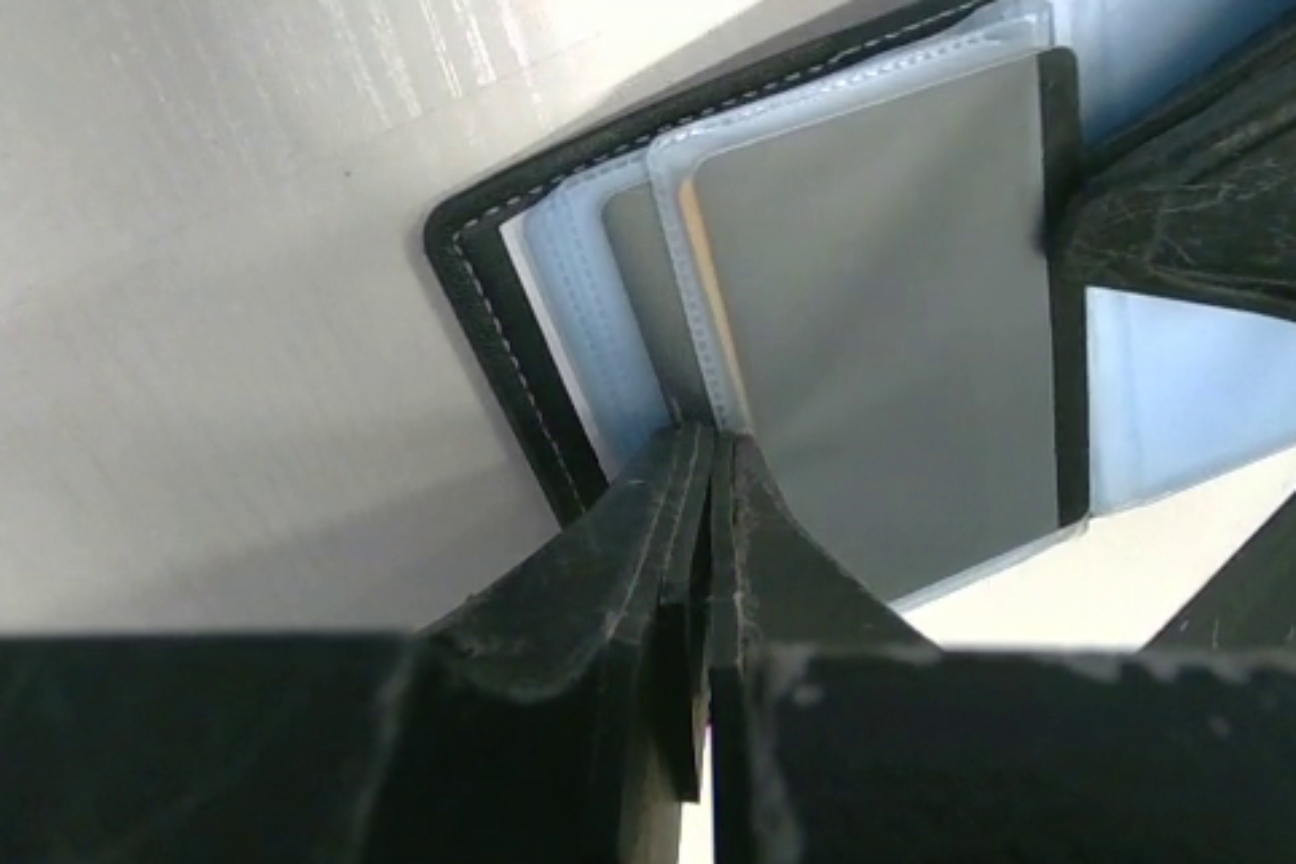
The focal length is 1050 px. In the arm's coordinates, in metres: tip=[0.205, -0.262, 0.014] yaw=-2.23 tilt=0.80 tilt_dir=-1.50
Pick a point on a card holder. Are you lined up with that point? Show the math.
Card holder: pixel (470, 253)
Spot straight below the gripper: (675, 417)
Offset right in the picture: about -0.030 m
Offset up in the picture: about 0.032 m
Picture right, in the arm's axes = (cos(yaw), sin(yaw)) = (cos(-2.23), sin(-2.23)) = (-0.612, -0.790)
Picture up, in the arm's axes = (-sin(yaw), cos(yaw)) = (0.790, -0.612)
Move = offset right * picture right + offset up * picture up = -0.030 * (-0.612, -0.790) + 0.032 * (0.790, -0.612) = (0.044, 0.004) m
Goal = tip + move = (0.205, -0.262) + (0.044, 0.004) = (0.249, -0.258) m
Distance to move = sqrt(0.044^2 + 0.004^2) = 0.044 m
Lined up (within 0.02 m)? 0.044 >= 0.02, so no
